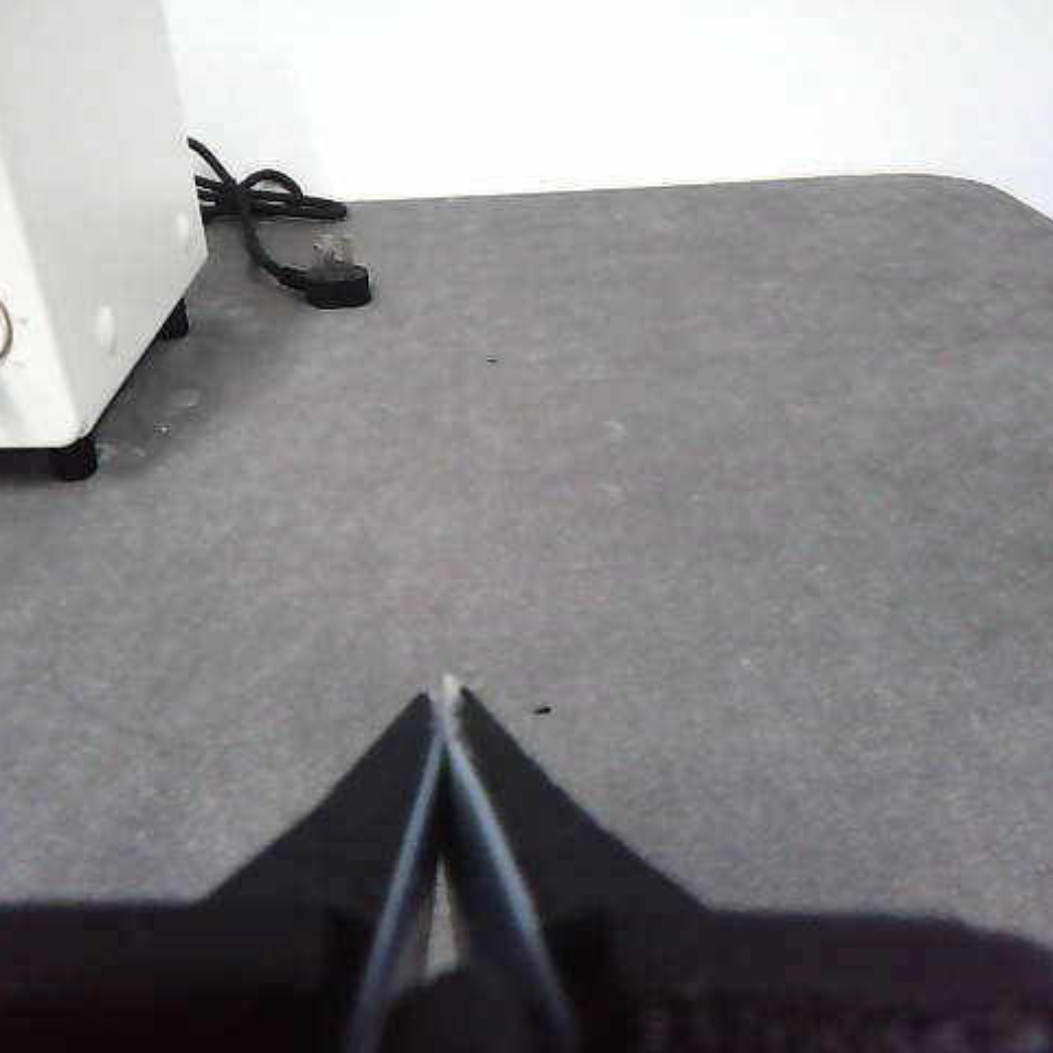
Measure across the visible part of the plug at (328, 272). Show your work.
Physical size: about 3.5 cm
Endpoints: (306, 272), (367, 272)
Size in the image = 367 - 306 = 61 px
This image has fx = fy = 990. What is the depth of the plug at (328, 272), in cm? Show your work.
Distance = focal length * physical size / size in the image = 990 * 3.5 / 61 = 56.8 cm
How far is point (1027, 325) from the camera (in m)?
0.509
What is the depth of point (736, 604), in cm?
33.2
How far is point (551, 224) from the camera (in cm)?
66.9
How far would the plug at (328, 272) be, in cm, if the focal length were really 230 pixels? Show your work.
Distance = focal length * physical size / size in the image = 230 * 3.5 / 61 = 13.2 cm
